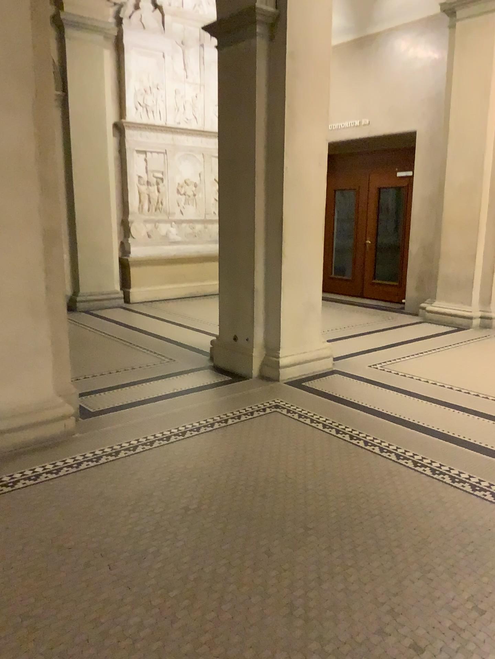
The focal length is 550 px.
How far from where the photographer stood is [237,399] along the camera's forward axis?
4.44 meters

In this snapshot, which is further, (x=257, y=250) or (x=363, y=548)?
(x=257, y=250)

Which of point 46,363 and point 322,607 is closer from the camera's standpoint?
point 322,607

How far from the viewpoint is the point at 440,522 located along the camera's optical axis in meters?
2.71

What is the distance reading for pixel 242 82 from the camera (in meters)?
4.67

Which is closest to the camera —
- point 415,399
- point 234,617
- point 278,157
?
point 234,617

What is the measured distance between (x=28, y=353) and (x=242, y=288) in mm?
2014

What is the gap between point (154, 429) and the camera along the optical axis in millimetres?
3812

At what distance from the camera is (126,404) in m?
4.30

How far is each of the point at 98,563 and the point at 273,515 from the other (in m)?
0.88

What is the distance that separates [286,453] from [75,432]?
145 centimetres

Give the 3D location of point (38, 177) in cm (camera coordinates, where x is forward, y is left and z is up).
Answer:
(349, 132, 92)

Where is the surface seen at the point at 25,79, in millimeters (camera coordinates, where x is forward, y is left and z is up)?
(3404, 1369, 1506)

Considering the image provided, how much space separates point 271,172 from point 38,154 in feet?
6.68

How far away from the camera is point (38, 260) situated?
11.7 feet

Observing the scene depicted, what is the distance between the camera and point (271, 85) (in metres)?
4.67

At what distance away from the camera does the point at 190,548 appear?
249 cm

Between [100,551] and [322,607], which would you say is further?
[100,551]

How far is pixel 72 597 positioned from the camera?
7.12ft

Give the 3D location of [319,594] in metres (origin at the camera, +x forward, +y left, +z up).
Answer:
(2.19, -0.29, -1.09)

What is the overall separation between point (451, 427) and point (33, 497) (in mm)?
2764

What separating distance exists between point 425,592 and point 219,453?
1.58 metres

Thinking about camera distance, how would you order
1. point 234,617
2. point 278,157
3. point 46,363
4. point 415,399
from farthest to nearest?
point 278,157 → point 415,399 → point 46,363 → point 234,617
